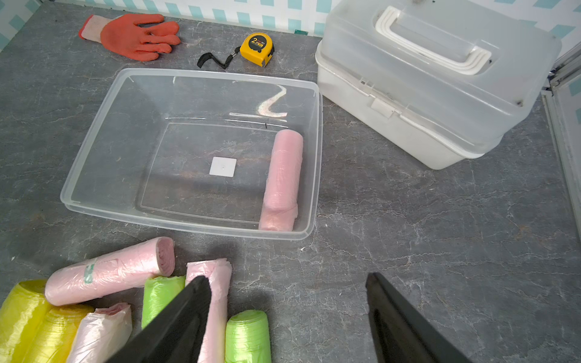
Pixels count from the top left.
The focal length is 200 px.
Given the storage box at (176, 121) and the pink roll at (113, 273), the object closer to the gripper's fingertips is the pink roll.
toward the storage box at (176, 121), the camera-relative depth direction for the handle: farther
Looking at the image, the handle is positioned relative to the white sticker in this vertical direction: up.
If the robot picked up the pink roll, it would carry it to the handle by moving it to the right in the frame.
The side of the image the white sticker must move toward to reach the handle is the right.
